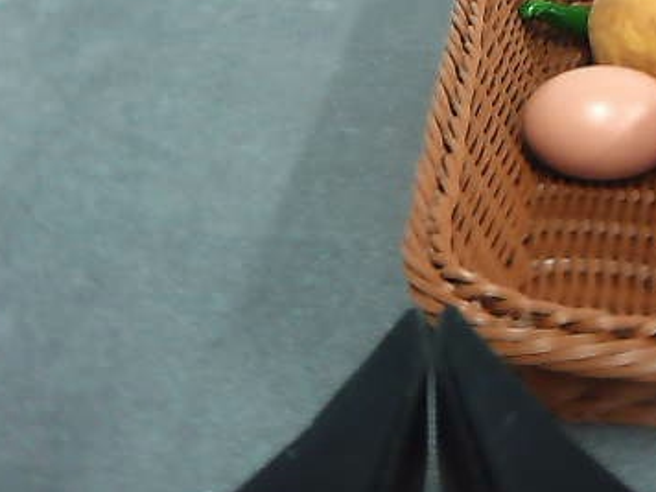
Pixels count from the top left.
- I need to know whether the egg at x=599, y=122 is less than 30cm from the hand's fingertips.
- yes
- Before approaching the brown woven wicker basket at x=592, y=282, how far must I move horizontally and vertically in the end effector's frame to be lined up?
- right by 5.3cm; down by 7.5cm
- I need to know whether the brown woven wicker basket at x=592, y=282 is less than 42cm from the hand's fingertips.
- yes
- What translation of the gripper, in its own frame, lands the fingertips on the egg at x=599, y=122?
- right by 6.0cm; down by 3.2cm; forward by 18.1cm
